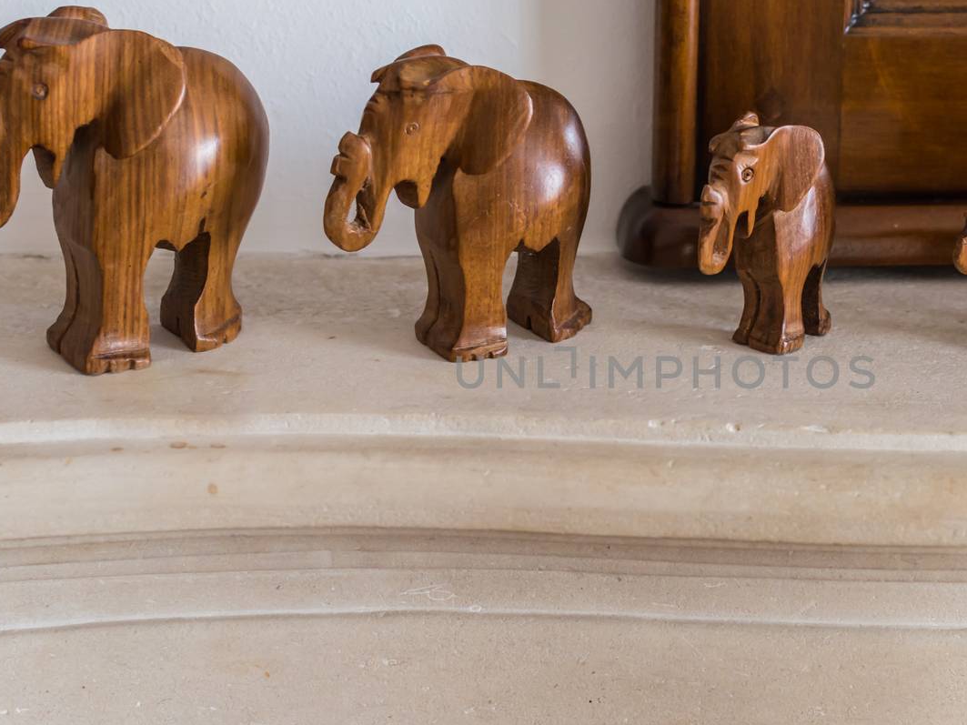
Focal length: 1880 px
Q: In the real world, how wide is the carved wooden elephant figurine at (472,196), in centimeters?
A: Just about 11.0 cm.
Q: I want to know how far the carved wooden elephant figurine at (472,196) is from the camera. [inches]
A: That's 30.8 in.
